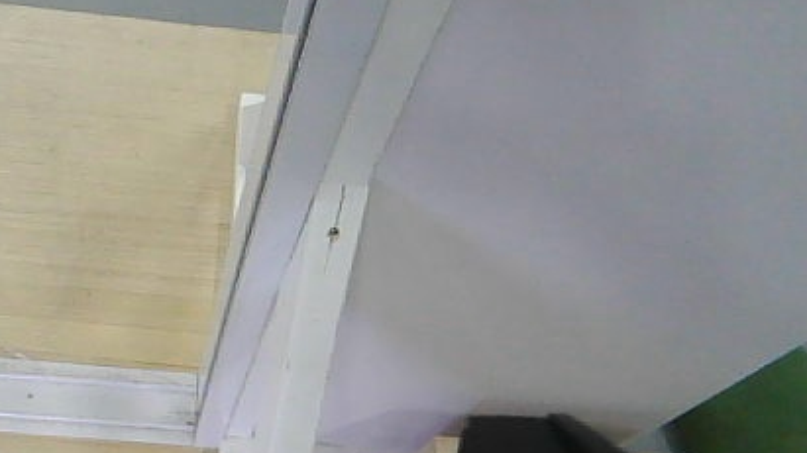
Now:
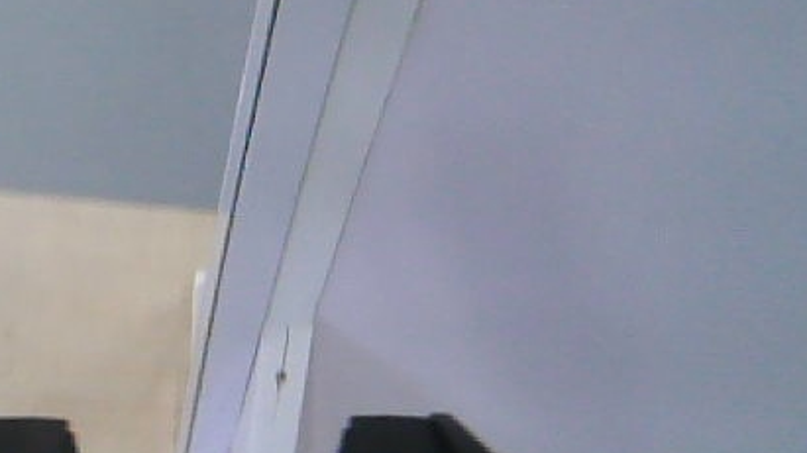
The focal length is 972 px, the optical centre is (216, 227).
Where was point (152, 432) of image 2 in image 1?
[194, 250]
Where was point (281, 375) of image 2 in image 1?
[334, 231]
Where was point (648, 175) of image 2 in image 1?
[738, 51]
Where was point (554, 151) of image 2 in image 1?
[641, 26]
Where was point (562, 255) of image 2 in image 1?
[633, 126]
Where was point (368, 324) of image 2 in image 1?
[424, 184]
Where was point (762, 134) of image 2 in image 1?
out of view
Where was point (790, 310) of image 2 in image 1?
out of view
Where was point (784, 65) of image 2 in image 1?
out of view
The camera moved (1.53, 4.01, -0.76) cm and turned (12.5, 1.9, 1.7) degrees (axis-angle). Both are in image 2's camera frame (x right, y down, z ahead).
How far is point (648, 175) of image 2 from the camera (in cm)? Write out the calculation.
Same point in image 1: (738, 51)
Lens distortion: small
Without the rotation = (738, 51) rotated by (-12.5, -1.9, -1.7) degrees = (687, 252)
Disparity in y = 252 − 175 = 77 px
Pixels from centre = 252 − 227 = 25 px
Depth = (focal length × move down − pixels from centre × move ahead) / disparity = (972 × 4.01 − 25 × (-0.76)) / 77 = (3897.72 − (-19)) / 77 = 3916.72 / 77 = 50.9 cm
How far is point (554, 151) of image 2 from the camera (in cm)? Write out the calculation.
Same point in image 1: (641, 26)
Lens distortion: small
Without the rotation = (641, 26) rotated by (-12.5, -1.9, -1.7) degrees = (592, 231)
Disparity in y = 231 − 151 = 80 px
Pixels from centre = 231 − 227 = 4 px
Depth = (focal length × move down − pixels from centre × move ahead) / disparity = (972 × 4.01 − 4 × (-0.76)) / 80 = (3897.72 − (-3.04)) / 80 = 3900.76 / 80 = 48.8 cm
